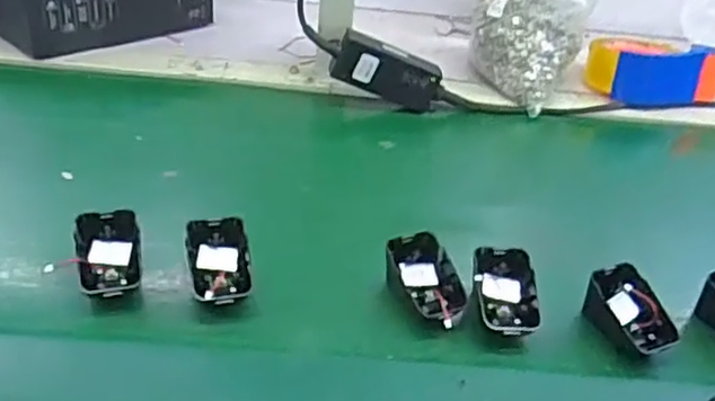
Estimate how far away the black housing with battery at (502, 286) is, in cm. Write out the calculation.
Endpoints: (508, 248), (507, 336)
True size ≈ 6.5 cm
Size in pixels = sqrt((508 - 507)^2 + (336 - 248)^2) = 88 px
Focal length ≈ 720 px
Depth = focal length * true size / size in pixels = 720 * 6.5 / 88 = 53.2 cm
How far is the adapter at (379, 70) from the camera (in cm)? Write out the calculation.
Endpoints: (339, 51), (437, 94)
True size ≈ 11.5 cm
Size in pixels = sqrt((437 - 339)^2 + (94 - 51)^2) = 107 px
Depth = focal length * true size / size in pixels = 720 * 11.5 / 107 = 77.4 cm
